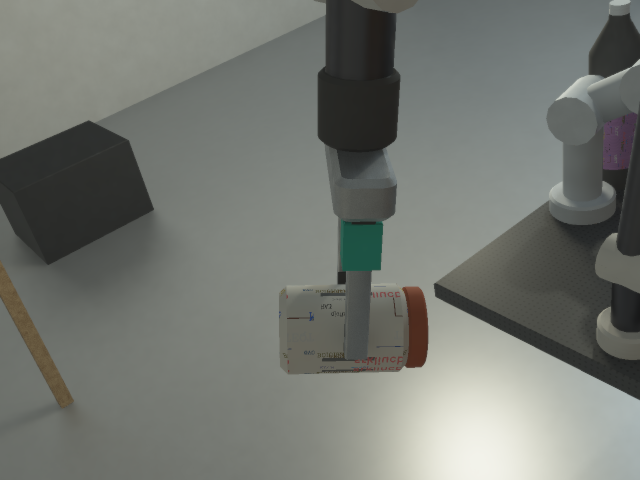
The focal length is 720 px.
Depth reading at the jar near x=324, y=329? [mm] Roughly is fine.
About 543 mm

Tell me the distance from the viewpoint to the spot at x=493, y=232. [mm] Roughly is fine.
About 2448 mm

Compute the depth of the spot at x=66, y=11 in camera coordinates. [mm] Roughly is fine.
About 3799 mm

